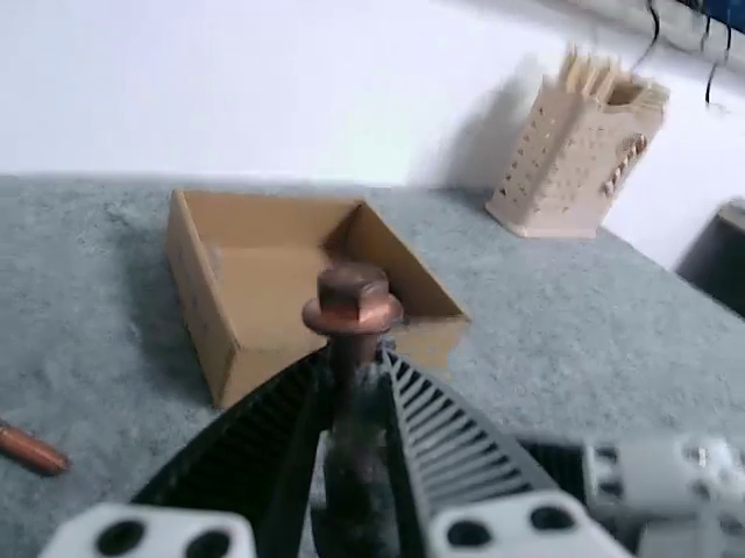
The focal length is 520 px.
The span of the perforated holder near (576,145) from edge to edge is 127 mm.
A straight line from the perforated holder near (576,145) to the copper-coloured bolt near (352,307) would be 490 mm long.
Looking at the perforated holder near (576,145) and the copper-coloured bolt near (352,307), the camera sits closer to the copper-coloured bolt.
